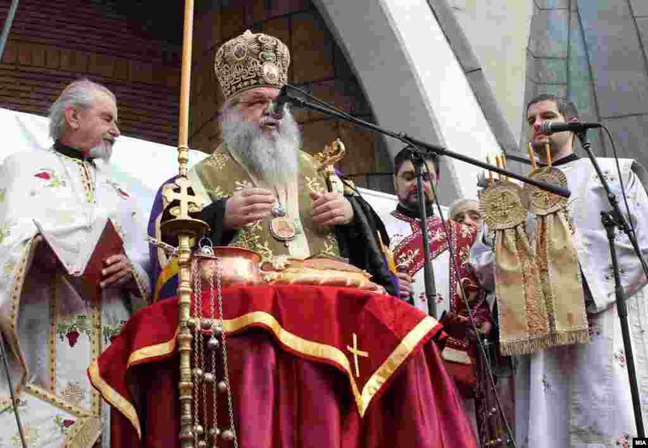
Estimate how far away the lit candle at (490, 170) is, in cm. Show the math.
Edge pixels: (487, 154), (487, 185)
True size across the line of sight: about 15.0 cm
Size in the image = 185 - 154 = 31 px
Focal length: about 1130 px
Depth = focal length * true size / size in the image = 1130 * 15.0 / 31 = 546.8 cm
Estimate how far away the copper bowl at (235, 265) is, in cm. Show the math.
Edge pixels: (199, 266), (261, 269)
True size across the line of sight: about 20.4 cm
Size in the image = sqrt((261 - 199)^2 + (269 - 266)^2) = 62 px
Depth = focal length * true size / size in the image = 1130 * 20.4 / 62 = 371.8 cm
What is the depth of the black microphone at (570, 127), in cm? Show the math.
Edge pixels: (538, 127), (601, 127)
True size across the line of sight: about 24.9 cm
Size in the image = 601 - 538 = 63 px
Depth = focal length * true size / size in the image = 1130 * 24.9 / 63 = 446.6 cm
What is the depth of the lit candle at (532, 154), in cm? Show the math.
Edge pixels: (528, 143), (535, 169)
True size across the line of sight: about 12.4 cm
Size in the image = sqrt((535 - 528)^2 + (169 - 143)^2) = 27 px
Depth = focal length * true size / size in the image = 1130 * 12.4 / 27 = 519.0 cm
